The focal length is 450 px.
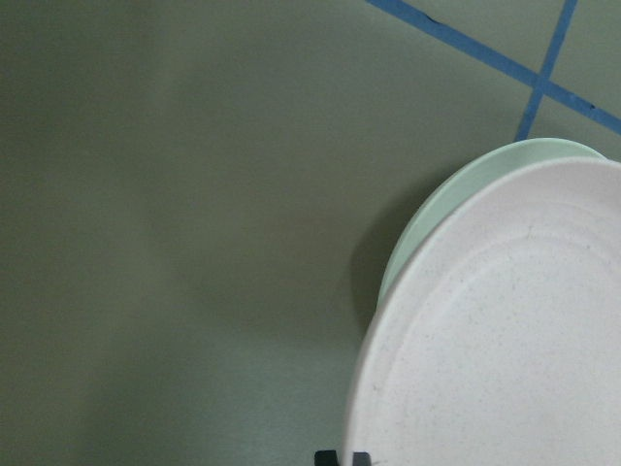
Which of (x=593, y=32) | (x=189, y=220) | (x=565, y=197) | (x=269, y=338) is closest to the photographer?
(x=565, y=197)

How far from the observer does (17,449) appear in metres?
0.251

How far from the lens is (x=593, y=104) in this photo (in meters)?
0.328

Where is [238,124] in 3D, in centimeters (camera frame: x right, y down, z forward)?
(-4.1, -6.2, 25.4)

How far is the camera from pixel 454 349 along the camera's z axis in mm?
182

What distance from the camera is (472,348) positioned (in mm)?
185

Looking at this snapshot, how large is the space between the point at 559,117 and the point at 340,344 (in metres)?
0.223

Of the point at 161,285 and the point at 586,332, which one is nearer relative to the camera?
the point at 586,332

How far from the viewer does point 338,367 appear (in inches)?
12.07

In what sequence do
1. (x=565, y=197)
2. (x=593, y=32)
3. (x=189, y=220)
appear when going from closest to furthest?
(x=565, y=197), (x=189, y=220), (x=593, y=32)

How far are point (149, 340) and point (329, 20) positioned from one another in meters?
0.211

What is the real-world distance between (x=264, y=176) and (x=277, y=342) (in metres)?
0.106

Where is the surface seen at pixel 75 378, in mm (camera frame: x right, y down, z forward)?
(-133, 80, 254)

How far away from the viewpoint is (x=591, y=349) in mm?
206

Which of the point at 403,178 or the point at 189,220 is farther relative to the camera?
the point at 403,178

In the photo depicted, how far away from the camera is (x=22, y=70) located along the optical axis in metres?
0.217

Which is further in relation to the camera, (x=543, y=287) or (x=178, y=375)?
(x=178, y=375)

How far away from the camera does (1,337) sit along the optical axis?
0.239m

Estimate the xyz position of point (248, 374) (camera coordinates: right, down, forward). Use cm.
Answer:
(-3.9, 8.8, 28.7)

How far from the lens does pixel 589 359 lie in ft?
0.675

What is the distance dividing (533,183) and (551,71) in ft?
0.587

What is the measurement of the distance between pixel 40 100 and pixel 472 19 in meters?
0.253
